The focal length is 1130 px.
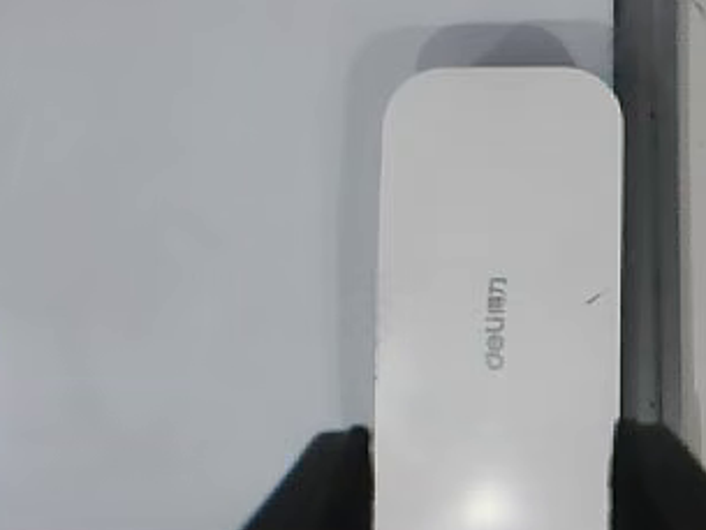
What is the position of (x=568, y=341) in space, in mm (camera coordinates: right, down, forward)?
(53, 19, 276)

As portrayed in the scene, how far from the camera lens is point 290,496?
10.2 centimetres

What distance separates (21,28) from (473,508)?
0.193 metres

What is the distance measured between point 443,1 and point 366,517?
227 mm

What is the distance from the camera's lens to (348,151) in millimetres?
324

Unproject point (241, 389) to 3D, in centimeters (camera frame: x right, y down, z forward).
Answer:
(-3.1, 3.6, 33.0)

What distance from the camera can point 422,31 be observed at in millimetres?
320

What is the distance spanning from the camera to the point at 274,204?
0.329 m

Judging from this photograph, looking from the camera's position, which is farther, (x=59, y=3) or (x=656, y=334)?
(x=59, y=3)

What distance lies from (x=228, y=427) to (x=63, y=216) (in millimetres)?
78

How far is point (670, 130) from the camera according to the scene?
302mm

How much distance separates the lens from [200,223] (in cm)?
33.4

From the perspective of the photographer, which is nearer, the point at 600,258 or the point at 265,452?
the point at 600,258

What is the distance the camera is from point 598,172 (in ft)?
0.916

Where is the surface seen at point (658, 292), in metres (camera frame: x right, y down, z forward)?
(0.083, 0.008, 0.302)

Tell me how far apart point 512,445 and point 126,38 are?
16.4 cm

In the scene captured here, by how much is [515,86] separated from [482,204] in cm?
3.2

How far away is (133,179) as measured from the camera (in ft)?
1.114

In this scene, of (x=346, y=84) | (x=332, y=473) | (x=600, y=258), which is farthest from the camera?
(x=346, y=84)

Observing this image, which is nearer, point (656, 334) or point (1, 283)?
point (656, 334)

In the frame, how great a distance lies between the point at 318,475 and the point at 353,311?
217mm

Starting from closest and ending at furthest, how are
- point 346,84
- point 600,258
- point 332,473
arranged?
point 332,473, point 600,258, point 346,84

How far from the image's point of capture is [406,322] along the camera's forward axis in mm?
287
